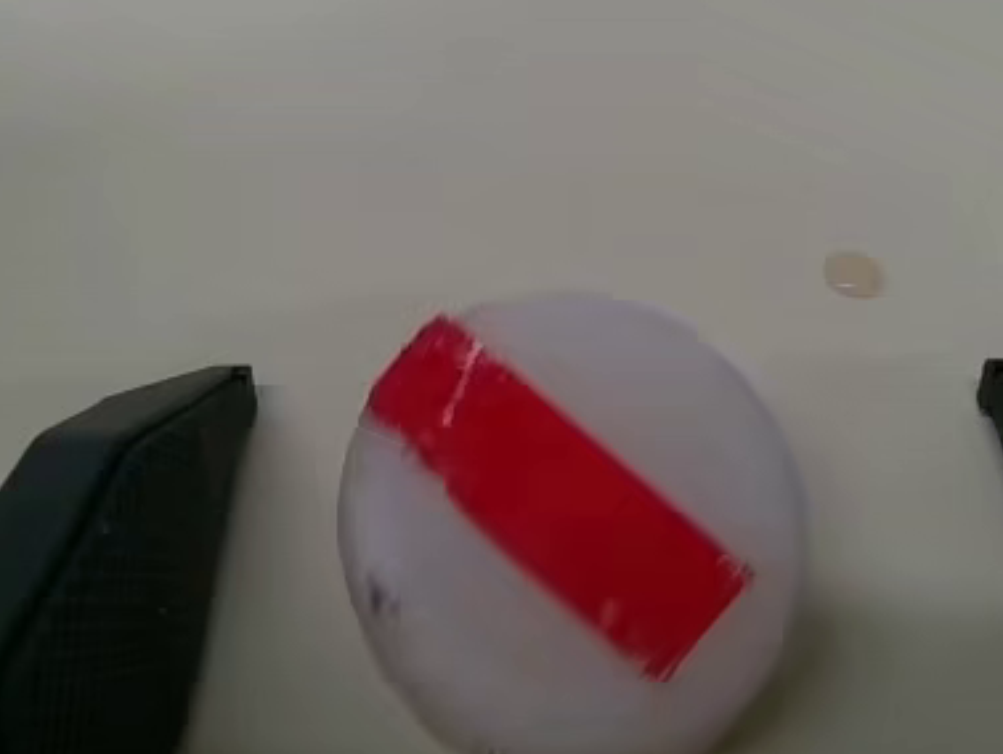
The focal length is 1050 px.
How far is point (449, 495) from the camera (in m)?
0.08
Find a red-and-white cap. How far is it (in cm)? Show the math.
Pixel: (574, 529)
Edge pixels: (340, 542), (802, 542)
Size in the image = 802 - 340 = 462 px
Actual size ~ 3.8 cm
Distance from the camera = focal length * actual size / size in the image = 1050 * 3.8 / 462 = 8.6 cm
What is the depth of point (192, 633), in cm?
7.8
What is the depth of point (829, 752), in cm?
8.5
